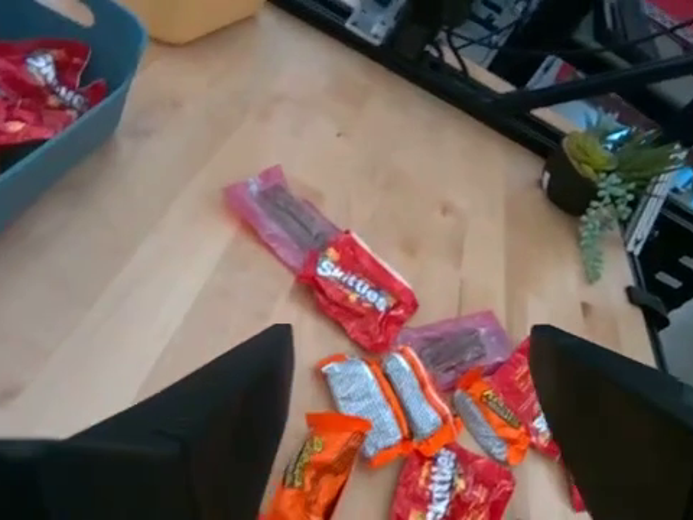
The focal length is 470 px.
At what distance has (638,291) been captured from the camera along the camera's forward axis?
508 mm

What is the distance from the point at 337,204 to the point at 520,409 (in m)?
0.22

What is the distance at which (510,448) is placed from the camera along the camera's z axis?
0.31 metres

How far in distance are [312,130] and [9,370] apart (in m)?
0.32

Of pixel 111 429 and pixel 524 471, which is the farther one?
pixel 524 471

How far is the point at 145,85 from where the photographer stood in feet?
1.33

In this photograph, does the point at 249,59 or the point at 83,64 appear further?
the point at 249,59

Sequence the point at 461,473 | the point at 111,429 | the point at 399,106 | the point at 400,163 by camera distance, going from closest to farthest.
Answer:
1. the point at 111,429
2. the point at 461,473
3. the point at 400,163
4. the point at 399,106

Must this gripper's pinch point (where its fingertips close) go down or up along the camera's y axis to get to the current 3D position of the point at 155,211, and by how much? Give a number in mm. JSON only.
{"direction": "up", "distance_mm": 54}

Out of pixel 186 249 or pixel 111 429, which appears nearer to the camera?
pixel 111 429

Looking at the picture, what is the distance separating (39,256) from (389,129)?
0.36 meters

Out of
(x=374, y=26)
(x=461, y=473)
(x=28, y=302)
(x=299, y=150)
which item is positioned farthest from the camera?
(x=374, y=26)

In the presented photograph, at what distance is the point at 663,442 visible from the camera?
2.45 inches

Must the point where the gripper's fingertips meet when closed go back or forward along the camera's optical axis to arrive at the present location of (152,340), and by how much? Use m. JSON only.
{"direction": "forward", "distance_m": 0.166}

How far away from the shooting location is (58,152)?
28.3 centimetres

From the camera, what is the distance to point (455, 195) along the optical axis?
49.0cm

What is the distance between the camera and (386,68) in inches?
23.73

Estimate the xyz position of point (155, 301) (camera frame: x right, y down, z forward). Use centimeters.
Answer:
(-11.6, 2.5, 29.0)

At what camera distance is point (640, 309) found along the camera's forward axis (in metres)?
0.50

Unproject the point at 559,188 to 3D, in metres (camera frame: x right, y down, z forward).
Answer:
(0.257, -0.086, 0.550)

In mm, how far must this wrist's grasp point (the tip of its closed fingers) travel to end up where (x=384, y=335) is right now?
225

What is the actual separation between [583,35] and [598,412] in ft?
3.49

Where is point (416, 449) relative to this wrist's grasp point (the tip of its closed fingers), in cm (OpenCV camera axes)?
(2.7, 9.8, 17.8)

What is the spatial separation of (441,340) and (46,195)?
0.937 feet

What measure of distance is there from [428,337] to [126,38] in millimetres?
298

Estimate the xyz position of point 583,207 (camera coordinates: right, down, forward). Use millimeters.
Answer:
(283, -63, 541)

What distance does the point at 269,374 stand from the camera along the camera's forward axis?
0.09 metres
